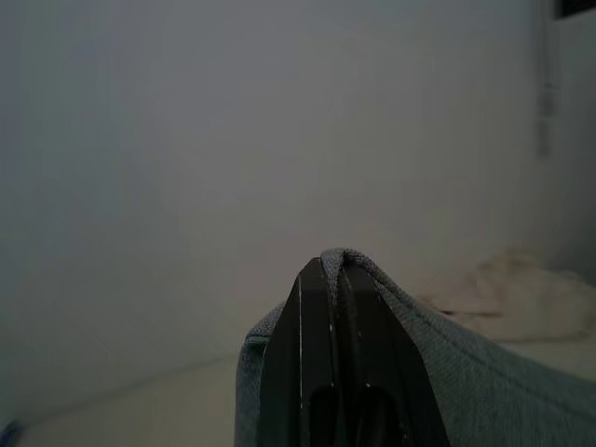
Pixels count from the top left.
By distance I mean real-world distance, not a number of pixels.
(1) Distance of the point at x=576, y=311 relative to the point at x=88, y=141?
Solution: About 111.5 centimeters, straight-line.
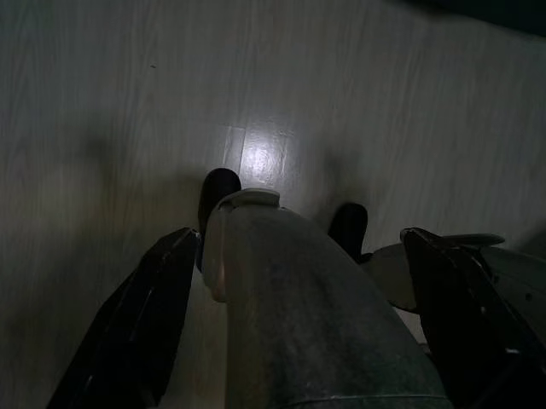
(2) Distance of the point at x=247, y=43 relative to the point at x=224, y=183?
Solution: About 24.5 centimeters, straight-line.
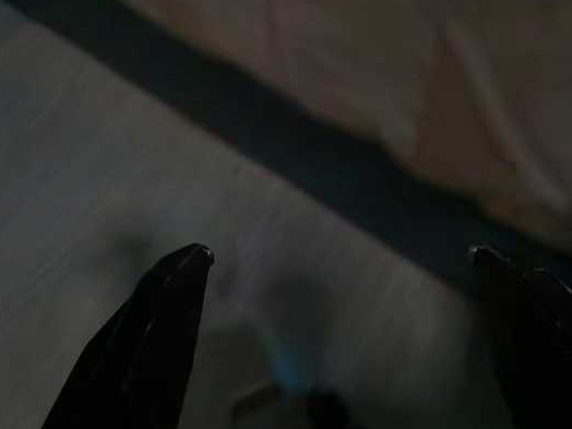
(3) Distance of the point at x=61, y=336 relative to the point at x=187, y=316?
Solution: About 43.4 centimeters, straight-line.
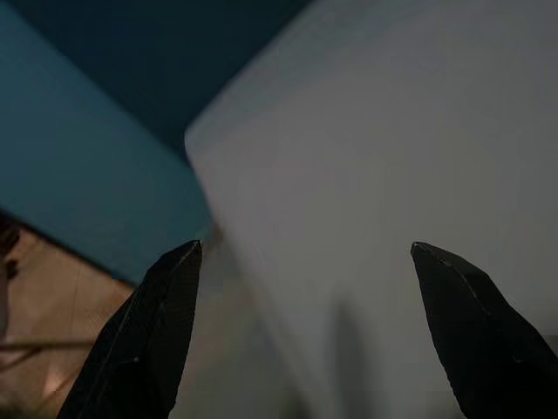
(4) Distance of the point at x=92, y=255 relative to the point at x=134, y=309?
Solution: About 105.9 centimeters, straight-line.
